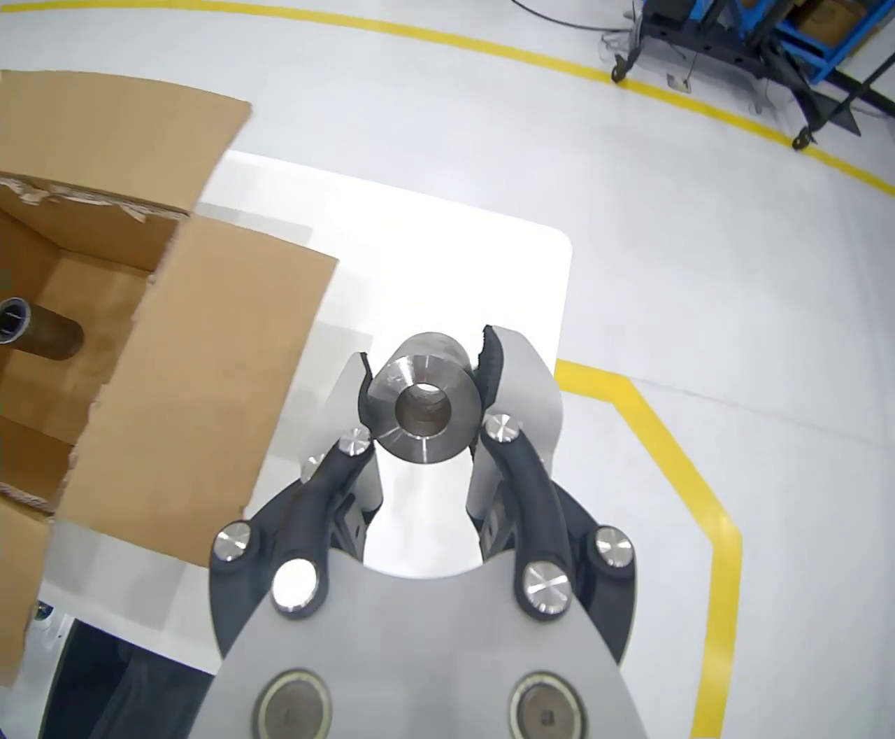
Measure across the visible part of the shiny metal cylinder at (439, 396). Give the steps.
Physical span ~ 3.4 cm
Edge pixels: (369, 402), (479, 394)
Span in the image = sqrt((479 - 369)**2 + (402 - 394)**2) = 110 px
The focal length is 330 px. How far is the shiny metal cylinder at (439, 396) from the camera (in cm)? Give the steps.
Distance = focal length * physical span / span in the image = 330 * 3.4 / 110 = 10.2 cm
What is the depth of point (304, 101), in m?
1.289
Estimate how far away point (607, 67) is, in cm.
148.0
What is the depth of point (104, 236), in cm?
32.1
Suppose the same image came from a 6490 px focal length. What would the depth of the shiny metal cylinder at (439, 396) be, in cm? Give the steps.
Distance = focal length * physical span / span in the image = 6490 * 3.4 / 110 = 200.6 cm
